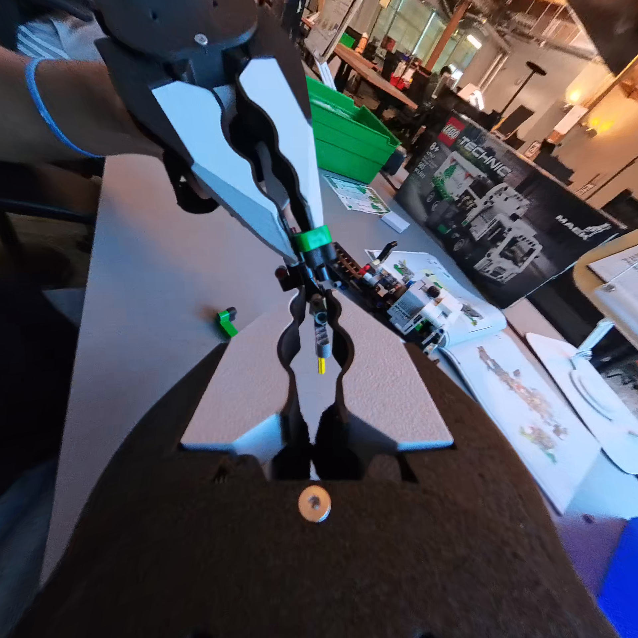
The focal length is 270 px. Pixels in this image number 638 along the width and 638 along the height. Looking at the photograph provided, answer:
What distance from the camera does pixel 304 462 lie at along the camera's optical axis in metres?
0.192

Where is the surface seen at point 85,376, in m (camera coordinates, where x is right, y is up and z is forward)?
(-0.148, -0.037, 0.169)

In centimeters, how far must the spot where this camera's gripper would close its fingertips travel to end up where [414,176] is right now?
57.9

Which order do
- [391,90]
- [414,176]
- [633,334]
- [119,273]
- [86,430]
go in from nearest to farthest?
[86,430], [119,273], [633,334], [414,176], [391,90]

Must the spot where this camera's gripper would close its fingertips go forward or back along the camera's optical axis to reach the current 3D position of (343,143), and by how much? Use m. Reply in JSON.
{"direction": "forward", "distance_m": 0.378}

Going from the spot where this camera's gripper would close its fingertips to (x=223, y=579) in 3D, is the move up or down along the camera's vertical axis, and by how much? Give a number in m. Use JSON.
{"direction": "down", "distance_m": 0.055}

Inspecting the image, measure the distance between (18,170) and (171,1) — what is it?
1.018ft

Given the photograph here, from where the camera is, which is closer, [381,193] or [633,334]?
[633,334]

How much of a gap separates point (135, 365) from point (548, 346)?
2.041 ft

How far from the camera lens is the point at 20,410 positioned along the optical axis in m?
0.210

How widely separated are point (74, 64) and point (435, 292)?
1.120 feet

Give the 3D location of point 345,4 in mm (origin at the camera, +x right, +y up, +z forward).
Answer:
(88, 1054, 896)

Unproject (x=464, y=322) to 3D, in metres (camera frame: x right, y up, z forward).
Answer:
(0.201, -0.005, 0.368)

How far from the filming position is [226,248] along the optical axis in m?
0.297

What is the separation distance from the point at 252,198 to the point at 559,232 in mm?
521

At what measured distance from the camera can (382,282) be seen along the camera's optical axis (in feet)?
1.012

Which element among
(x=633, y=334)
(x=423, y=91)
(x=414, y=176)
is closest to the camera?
(x=633, y=334)

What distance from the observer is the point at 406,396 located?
0.075 meters

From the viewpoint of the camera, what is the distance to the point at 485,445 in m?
0.063

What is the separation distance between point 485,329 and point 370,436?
0.403 meters

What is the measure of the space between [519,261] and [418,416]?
0.537 meters

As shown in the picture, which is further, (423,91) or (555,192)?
(423,91)

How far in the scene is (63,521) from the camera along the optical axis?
0.425ft

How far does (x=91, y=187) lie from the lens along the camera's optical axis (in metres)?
0.332

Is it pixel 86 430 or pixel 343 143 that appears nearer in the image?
pixel 86 430

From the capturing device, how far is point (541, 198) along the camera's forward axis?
1.441 feet

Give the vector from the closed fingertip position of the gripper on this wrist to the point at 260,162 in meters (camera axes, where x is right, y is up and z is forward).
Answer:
(-0.035, 0.079, 0.008)
